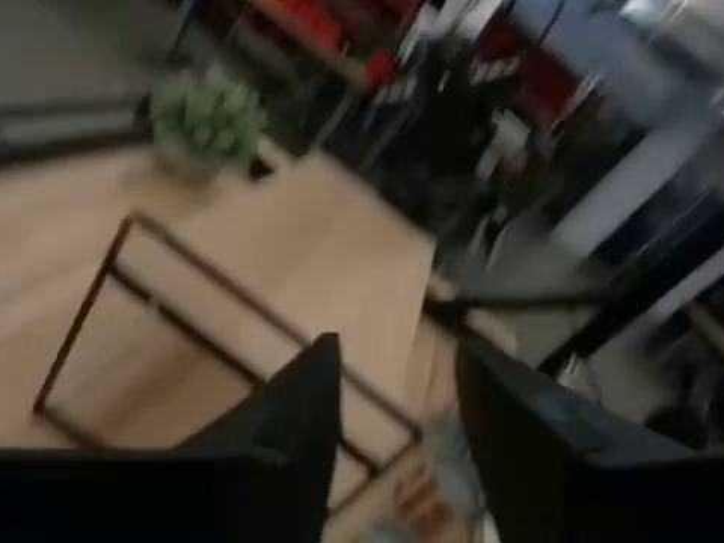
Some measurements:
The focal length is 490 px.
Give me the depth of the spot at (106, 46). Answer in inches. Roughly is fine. 109 inches.
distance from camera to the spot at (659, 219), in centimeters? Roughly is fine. 379 centimeters.
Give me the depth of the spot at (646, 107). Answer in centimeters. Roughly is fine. 354 centimeters.
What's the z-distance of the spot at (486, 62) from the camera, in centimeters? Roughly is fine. 60 centimeters.
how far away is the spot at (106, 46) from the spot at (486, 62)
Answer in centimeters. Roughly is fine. 289 centimeters.
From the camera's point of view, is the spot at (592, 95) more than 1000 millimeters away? Yes.
